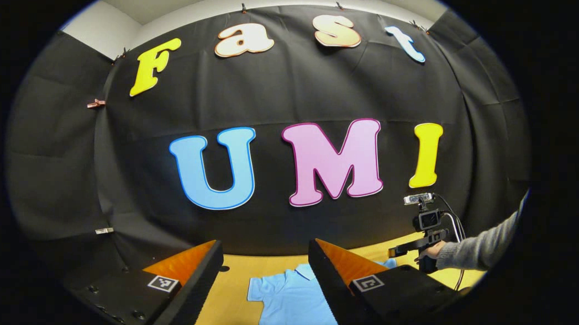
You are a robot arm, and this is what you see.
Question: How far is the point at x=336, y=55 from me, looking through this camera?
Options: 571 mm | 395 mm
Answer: 571 mm

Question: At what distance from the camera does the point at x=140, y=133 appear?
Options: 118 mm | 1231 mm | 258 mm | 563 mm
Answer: 563 mm

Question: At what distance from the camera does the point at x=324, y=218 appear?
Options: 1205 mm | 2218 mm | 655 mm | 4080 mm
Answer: 655 mm

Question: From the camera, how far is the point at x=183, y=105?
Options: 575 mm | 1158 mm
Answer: 575 mm

